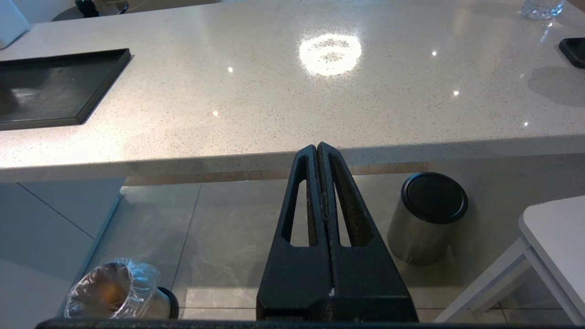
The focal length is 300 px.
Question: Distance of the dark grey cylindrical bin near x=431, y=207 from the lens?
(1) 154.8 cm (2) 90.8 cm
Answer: (2) 90.8 cm

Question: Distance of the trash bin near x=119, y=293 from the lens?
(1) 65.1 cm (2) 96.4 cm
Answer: (2) 96.4 cm

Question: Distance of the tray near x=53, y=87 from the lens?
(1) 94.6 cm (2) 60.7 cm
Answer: (2) 60.7 cm

